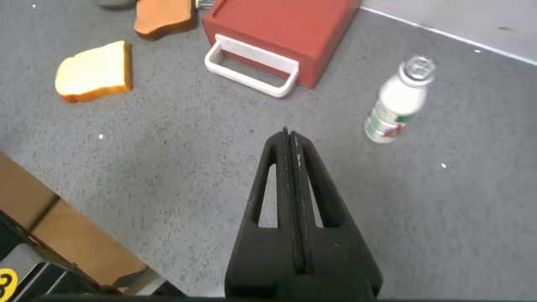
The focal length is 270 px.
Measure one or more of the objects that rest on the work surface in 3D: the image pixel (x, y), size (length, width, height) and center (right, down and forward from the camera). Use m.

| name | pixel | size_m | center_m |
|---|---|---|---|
| white bottle | [401, 96] | [0.042, 0.039, 0.146] | [0.154, -0.048, 0.340] |

